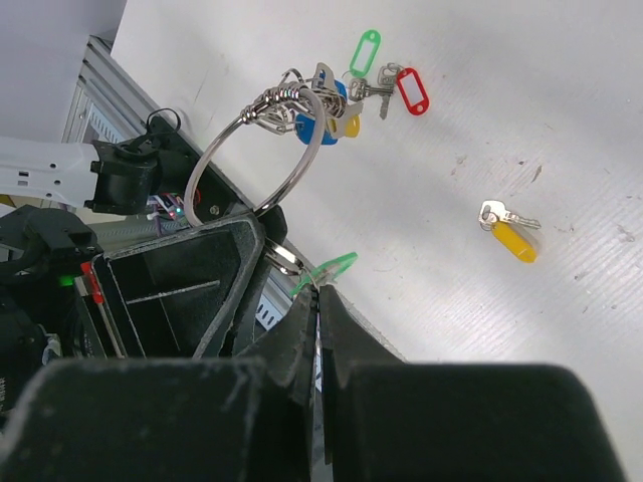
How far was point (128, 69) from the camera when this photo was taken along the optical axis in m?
0.612

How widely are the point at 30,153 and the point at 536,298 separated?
1.700 feet

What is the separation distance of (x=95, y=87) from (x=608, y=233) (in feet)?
2.483

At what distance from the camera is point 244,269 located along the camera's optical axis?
0.154 metres

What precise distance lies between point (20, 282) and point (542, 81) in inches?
16.84

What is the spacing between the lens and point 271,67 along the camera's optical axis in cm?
47.4

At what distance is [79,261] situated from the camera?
0.271 metres

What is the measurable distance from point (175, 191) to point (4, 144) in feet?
0.639

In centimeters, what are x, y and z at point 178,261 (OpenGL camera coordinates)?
(-6.3, -0.8, -16.9)

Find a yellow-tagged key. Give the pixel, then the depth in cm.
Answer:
(513, 241), 35.6 cm

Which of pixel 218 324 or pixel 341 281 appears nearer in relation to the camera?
pixel 218 324

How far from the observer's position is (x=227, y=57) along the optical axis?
50.7 cm

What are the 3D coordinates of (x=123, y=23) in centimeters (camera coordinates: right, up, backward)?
(-31.1, 34.3, -60.2)

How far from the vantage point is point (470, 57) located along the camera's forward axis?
360mm

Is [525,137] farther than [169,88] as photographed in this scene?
No

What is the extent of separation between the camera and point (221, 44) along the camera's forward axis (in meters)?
0.508

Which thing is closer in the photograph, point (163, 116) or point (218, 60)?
point (218, 60)

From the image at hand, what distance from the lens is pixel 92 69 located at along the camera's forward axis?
0.659m
